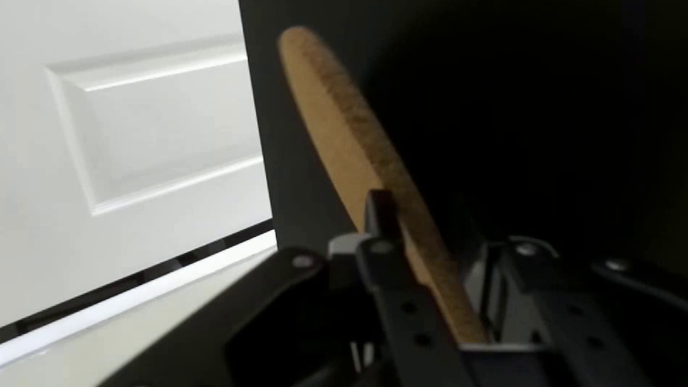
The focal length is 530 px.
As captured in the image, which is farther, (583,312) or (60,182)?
(60,182)

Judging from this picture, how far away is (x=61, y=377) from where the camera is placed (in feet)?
2.289

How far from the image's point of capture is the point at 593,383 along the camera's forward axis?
80 mm

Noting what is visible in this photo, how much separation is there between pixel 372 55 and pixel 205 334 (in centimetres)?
23.5

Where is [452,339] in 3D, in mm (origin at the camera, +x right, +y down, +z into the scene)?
(18, 25, 92)

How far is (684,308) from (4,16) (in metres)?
0.737

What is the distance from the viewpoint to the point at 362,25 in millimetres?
302

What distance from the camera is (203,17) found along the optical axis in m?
0.769

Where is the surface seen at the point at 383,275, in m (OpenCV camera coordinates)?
(0.009, 0.018, 0.119)

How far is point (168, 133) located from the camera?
0.770 meters

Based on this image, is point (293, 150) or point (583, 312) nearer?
point (583, 312)

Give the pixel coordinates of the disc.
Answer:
(344, 123)

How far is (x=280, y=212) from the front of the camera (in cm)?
46.3

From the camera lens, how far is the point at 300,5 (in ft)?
1.116

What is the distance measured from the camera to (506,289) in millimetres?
136

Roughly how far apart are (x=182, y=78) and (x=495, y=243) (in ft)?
2.314

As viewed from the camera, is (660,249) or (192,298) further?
(192,298)

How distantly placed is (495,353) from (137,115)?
0.727m
